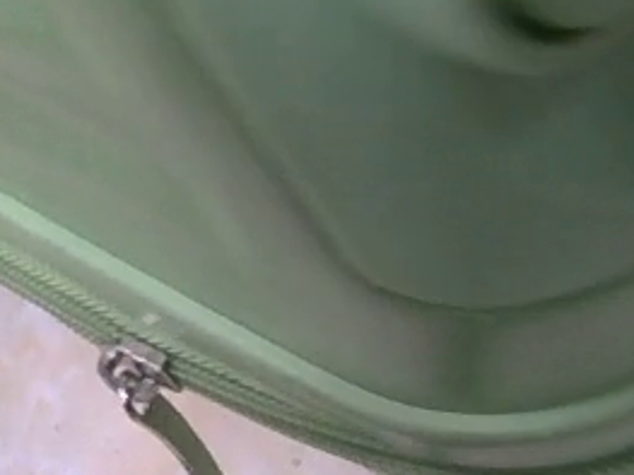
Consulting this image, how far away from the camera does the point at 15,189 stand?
0.479 ft

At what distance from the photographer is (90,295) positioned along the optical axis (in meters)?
0.148

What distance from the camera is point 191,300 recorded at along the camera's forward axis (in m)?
0.140

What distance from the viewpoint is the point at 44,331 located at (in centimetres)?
31.7

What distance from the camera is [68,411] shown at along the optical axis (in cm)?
30.1
